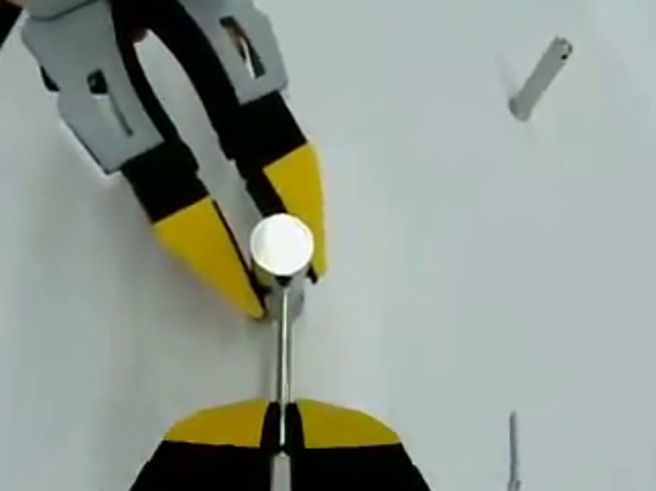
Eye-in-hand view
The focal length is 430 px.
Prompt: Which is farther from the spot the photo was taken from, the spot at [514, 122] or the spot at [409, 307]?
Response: the spot at [514, 122]

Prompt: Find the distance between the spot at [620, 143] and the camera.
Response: approximately 268mm

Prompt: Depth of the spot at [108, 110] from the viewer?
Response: approximately 119mm

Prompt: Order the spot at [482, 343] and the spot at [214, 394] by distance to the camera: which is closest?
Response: the spot at [214, 394]

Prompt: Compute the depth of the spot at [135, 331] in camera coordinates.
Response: approximately 169mm

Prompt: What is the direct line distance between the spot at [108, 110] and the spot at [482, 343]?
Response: approximately 184mm

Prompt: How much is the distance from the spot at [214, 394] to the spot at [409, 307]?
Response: approximately 94mm

